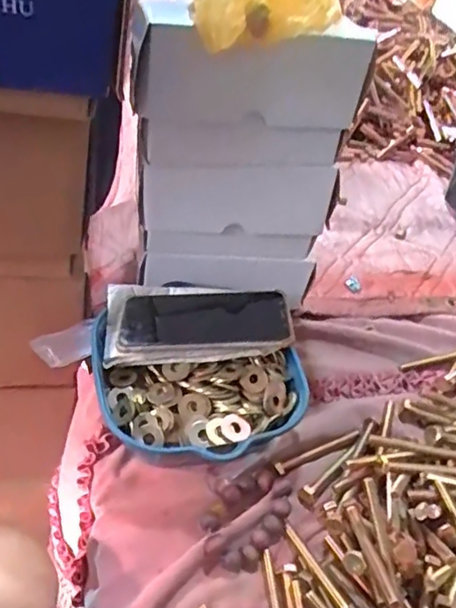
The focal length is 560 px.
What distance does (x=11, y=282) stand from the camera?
53.4cm

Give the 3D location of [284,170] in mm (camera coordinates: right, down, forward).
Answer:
(49, -118, 515)

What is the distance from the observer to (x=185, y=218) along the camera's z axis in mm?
533

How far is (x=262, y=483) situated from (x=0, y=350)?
0.312m

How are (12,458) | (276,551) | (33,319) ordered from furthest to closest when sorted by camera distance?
1. (12,458)
2. (33,319)
3. (276,551)

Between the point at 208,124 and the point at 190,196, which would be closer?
the point at 208,124

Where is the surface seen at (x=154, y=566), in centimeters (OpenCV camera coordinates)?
(-5.9, 21.1, 44.2)

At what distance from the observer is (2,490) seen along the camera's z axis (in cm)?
75.4

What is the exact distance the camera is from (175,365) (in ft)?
1.671

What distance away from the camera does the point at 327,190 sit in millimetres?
535

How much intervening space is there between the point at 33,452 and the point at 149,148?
17.92 inches

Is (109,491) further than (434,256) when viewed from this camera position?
No

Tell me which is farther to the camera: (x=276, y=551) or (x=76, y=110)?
(x=276, y=551)

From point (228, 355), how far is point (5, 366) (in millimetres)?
266

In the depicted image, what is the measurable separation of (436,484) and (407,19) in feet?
3.296

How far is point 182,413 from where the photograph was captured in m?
0.488

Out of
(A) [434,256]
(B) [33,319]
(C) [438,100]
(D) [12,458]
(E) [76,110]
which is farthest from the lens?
(C) [438,100]

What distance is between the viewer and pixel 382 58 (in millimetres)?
1053

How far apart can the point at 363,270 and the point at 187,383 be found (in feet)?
1.157

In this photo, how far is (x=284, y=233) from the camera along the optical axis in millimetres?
561

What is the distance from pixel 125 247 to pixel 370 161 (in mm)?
490

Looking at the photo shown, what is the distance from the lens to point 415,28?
114.6 centimetres

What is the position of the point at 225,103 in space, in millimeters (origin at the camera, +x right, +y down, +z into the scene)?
(-3, -157, 454)
